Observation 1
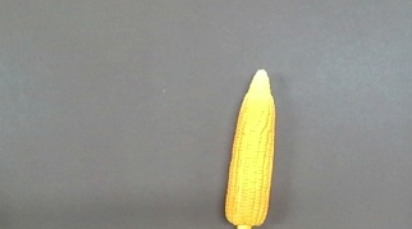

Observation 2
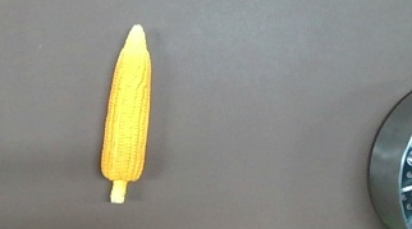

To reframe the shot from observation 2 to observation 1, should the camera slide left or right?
left

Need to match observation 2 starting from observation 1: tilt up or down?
down

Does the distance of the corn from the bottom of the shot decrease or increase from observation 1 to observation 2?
increase

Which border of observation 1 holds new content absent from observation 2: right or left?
left

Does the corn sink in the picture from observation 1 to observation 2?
no

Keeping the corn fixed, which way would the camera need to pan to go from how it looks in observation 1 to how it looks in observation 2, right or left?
right

